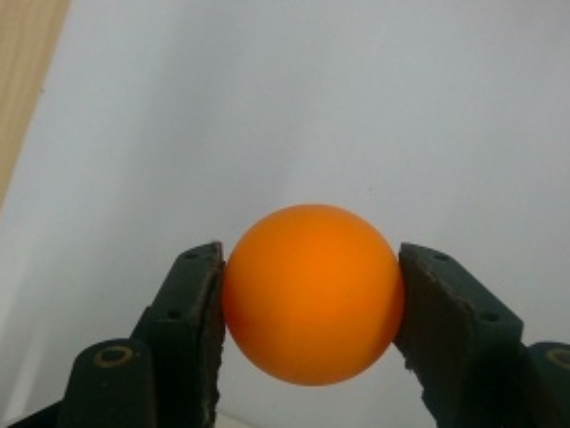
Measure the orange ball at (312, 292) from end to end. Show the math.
Physical size ≈ 3.4 cm
Opposite edges: (312, 205), (312, 385)
Size in pixels = 385 − 205 = 180 px
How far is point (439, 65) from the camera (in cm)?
28.3
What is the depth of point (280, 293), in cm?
7.9
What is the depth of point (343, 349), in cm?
7.9
